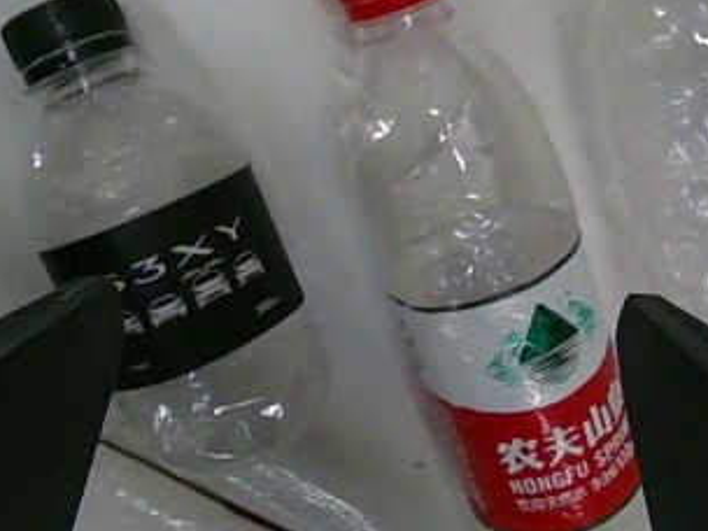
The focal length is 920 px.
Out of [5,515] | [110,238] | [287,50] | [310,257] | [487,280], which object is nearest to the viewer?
[5,515]

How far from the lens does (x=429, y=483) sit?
0.344 metres

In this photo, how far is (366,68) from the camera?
10.38 inches

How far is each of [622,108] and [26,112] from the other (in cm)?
19.6

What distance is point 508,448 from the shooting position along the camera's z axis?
0.920ft

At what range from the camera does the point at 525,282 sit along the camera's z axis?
0.854 ft

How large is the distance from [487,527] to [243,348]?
4.62 inches

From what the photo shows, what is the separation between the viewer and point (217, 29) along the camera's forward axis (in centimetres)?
27.5

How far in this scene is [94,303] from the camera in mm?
144

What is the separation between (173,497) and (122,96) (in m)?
0.145

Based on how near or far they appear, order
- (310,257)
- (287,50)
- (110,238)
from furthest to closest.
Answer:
1. (310,257)
2. (287,50)
3. (110,238)

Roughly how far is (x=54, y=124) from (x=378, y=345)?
13.4 centimetres

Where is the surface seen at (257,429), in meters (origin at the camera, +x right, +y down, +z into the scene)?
(-0.026, 0.044, 0.251)

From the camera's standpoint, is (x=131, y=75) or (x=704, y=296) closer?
(x=131, y=75)

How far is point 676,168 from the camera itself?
328 mm

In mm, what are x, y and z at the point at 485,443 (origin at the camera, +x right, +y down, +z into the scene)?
(41, 54, 284)

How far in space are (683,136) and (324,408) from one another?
0.531 feet

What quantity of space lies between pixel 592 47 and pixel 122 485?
217mm

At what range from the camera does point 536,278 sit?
0.858 feet

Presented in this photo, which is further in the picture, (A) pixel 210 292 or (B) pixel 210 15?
(B) pixel 210 15

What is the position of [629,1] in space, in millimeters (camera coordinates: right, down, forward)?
(94, -90, 303)

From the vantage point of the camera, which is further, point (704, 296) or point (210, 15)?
point (704, 296)

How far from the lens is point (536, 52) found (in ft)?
0.988
